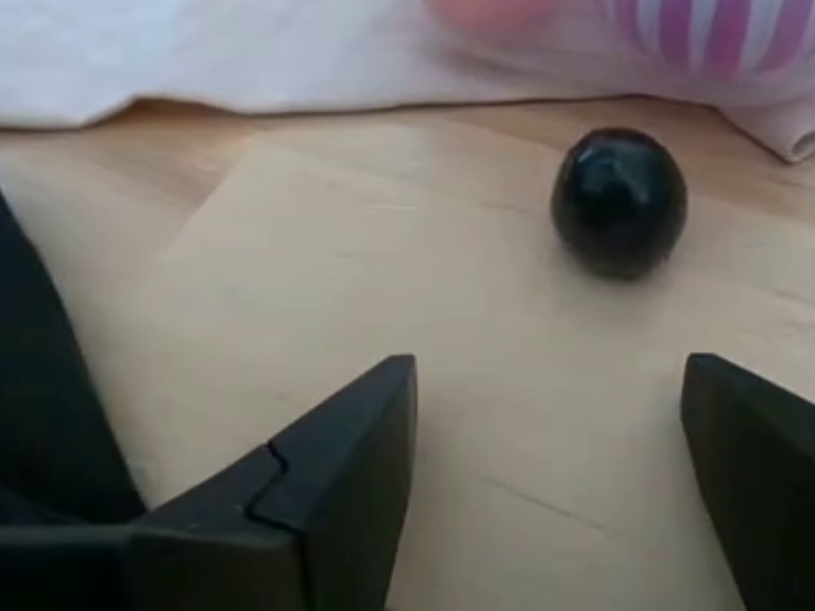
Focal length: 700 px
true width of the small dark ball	0.9 inches
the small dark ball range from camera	4.2 inches
